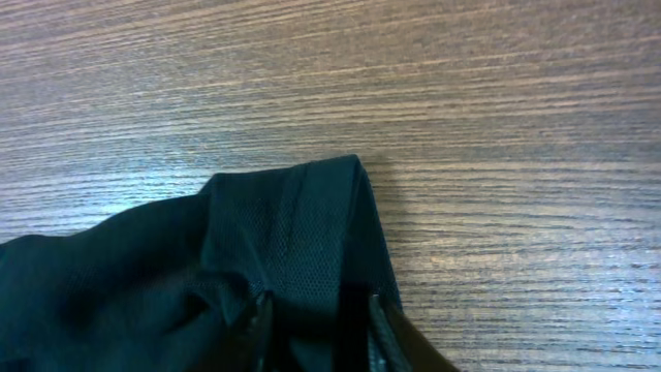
**Question:** How close are the fingertips to the dark fabric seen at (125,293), distance-wise? Reply in plain English.
**Answer:** The straight-line distance between the gripper tips and the dark fabric is 7.5 cm.

